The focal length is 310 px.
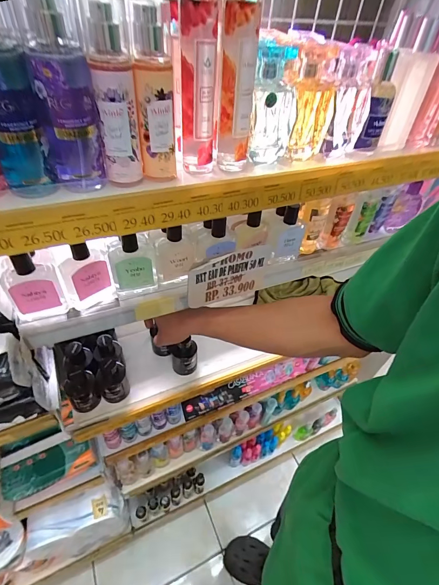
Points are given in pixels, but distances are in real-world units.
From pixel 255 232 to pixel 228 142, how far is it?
0.156 meters

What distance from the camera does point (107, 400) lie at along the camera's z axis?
590 millimetres

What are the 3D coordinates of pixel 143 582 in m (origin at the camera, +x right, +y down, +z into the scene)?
(-0.241, 0.921, 1.021)

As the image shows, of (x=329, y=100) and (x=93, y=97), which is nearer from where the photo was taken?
(x=93, y=97)

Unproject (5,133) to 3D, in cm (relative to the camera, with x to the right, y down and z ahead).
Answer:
(-17.7, -13.1, 25.9)

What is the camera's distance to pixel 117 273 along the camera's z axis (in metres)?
0.432

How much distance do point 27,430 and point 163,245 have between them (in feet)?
1.200

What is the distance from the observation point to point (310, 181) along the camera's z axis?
1.199ft

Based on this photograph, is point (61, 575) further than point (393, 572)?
Yes

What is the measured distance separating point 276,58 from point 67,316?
15.45 inches

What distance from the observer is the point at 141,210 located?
30.3 cm

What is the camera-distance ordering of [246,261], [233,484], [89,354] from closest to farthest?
[246,261] < [89,354] < [233,484]

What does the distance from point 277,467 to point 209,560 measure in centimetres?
37.3

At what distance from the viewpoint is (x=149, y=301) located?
453mm

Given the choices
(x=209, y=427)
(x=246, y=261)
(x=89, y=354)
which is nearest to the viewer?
(x=246, y=261)

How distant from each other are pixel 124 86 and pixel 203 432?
34.08 inches

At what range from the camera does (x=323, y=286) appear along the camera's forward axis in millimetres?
824

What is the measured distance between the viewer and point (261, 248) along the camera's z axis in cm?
45.1

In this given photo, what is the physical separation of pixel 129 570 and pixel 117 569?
0.127 ft

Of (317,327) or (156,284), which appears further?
(156,284)

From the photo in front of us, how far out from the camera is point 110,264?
1.434ft

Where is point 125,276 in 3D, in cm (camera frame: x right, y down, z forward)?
(-13.1, -2.3, 43.9)

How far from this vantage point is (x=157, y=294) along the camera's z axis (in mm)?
453
